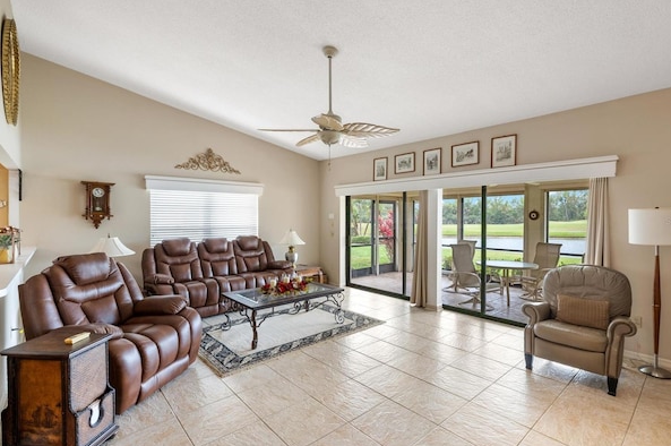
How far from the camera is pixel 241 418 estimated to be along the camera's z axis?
97.2 inches

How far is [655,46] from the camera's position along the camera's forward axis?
2.55 metres

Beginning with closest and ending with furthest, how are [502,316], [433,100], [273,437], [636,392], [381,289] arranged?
1. [273,437]
2. [636,392]
3. [433,100]
4. [502,316]
5. [381,289]

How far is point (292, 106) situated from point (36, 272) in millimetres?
3955

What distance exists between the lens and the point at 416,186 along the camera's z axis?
17.5 ft

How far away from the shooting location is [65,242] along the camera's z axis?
180 inches

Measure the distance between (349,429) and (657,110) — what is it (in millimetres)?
4114

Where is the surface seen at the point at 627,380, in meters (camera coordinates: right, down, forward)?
(2.64, 1.43, 2.94)

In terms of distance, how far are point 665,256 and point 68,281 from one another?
5.52 m

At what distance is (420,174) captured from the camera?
535cm

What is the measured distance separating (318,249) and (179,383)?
4.57 metres

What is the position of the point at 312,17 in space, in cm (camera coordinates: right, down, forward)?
(-18, -166, 268)

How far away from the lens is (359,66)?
10.9ft

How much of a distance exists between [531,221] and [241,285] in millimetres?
4284

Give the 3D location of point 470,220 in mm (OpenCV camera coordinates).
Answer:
(2094, -45, 5094)

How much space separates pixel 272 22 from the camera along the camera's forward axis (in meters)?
2.83

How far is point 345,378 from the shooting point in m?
3.02

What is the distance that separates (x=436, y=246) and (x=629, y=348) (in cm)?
252

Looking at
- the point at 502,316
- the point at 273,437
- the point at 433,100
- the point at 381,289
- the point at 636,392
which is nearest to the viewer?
the point at 273,437

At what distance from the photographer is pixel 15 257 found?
9.63ft

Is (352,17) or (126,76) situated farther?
(126,76)

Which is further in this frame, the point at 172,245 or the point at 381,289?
the point at 381,289

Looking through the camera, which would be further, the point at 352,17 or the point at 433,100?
the point at 433,100
